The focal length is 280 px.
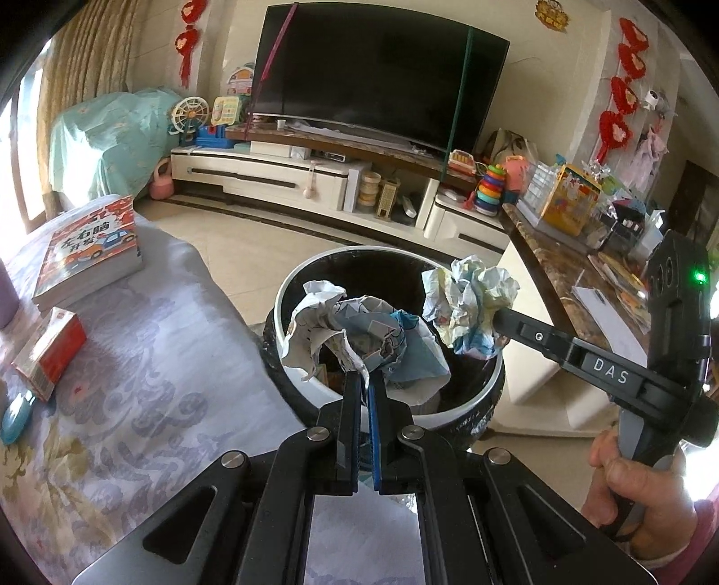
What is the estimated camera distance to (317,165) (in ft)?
3.601

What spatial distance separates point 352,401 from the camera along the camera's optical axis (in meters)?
0.100

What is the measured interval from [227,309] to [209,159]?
4.360ft

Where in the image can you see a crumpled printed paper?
[360,329]

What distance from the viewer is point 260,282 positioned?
957 millimetres

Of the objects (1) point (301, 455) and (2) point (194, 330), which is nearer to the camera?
(1) point (301, 455)

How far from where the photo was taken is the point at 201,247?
1033 millimetres

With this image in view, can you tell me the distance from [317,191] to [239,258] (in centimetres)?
43.7

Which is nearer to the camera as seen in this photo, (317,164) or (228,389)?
(228,389)

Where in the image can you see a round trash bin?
[288, 311]

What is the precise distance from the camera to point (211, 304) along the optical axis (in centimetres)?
23.6

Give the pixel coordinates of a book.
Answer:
(90, 257)

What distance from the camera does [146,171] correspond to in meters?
1.053

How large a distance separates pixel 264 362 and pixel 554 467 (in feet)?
3.214

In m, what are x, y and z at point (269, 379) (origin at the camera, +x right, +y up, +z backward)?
(-0.066, -0.051, -0.197)

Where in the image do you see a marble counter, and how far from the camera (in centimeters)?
(562,270), 57.9 centimeters

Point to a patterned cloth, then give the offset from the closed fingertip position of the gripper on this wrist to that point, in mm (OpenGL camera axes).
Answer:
(135,383), offset (-173, -22, -33)

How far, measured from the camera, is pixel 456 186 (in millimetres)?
1051

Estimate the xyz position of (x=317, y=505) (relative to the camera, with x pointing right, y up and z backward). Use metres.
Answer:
(-0.026, -0.118, -0.142)

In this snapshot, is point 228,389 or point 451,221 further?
point 451,221

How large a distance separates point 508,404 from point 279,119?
1.475m

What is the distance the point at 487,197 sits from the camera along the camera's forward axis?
1.051m

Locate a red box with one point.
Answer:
[50, 351]
